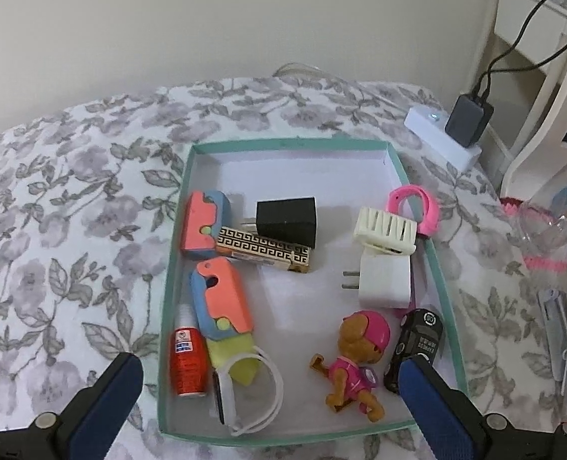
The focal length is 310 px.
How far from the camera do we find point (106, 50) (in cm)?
43.0

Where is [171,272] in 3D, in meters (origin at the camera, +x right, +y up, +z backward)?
(-0.092, -0.034, -0.241)

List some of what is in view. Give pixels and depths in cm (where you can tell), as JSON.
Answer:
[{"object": "white watch", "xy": [247, 387], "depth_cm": 21.0}, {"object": "dark adapter", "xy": [467, 122], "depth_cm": 32.9}, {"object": "pink band", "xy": [409, 199]}, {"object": "black toy car", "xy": [415, 345], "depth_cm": 20.7}, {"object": "white charger", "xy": [385, 285], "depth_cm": 22.9}, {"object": "black charger", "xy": [287, 216], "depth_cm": 25.6}]

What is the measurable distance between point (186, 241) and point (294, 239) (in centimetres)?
9.5

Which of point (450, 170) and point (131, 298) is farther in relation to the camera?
point (450, 170)

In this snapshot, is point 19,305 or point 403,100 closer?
point 19,305

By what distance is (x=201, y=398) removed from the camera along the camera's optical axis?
20.3 cm

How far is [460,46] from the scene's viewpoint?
448 mm

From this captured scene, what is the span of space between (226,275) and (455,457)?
210mm

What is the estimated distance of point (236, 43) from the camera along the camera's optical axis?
463mm

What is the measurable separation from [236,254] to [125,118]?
33.8 centimetres

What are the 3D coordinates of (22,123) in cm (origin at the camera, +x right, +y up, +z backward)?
(-58.4, 26.8, -48.8)

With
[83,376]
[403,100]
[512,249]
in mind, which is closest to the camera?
[83,376]

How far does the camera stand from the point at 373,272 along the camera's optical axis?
0.783 feet

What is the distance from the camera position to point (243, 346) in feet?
0.70

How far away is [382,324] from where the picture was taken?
208 mm

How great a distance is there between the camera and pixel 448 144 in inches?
14.51

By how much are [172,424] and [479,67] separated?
72.0 centimetres
